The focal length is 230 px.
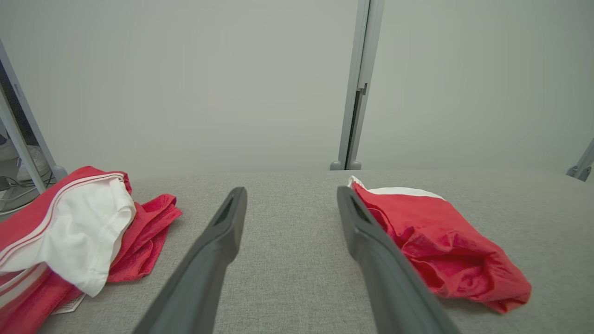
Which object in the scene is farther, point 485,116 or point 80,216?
point 485,116

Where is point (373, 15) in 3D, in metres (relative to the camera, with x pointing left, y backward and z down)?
(-0.209, -0.612, -0.446)

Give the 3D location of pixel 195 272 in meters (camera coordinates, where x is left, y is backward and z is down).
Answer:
(0.029, -0.064, 0.027)

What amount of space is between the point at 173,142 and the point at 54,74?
358 millimetres

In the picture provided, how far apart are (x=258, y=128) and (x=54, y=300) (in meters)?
0.62

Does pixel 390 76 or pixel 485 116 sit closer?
pixel 390 76

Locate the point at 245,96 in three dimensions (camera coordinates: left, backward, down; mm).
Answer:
(158, -687, -245)

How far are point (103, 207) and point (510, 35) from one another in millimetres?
1059

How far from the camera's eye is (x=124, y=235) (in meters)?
0.26

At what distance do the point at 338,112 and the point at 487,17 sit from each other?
50.1 centimetres

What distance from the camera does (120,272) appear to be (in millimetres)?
236

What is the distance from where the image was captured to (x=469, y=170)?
0.51 meters

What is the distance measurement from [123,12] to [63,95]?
311 mm

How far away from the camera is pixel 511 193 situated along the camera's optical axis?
41.4cm

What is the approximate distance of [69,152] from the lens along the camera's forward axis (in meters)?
0.71

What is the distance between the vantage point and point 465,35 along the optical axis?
0.65 metres

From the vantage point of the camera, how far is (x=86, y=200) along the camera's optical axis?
0.23 m

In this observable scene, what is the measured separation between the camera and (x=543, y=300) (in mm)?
224

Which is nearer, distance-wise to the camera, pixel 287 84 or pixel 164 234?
pixel 164 234

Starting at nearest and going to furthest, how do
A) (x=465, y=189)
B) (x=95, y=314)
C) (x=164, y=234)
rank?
(x=95, y=314)
(x=164, y=234)
(x=465, y=189)

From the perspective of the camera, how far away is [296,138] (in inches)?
30.27

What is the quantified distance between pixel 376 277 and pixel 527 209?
1.540 feet

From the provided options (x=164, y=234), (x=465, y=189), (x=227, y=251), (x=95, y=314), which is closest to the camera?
(x=227, y=251)
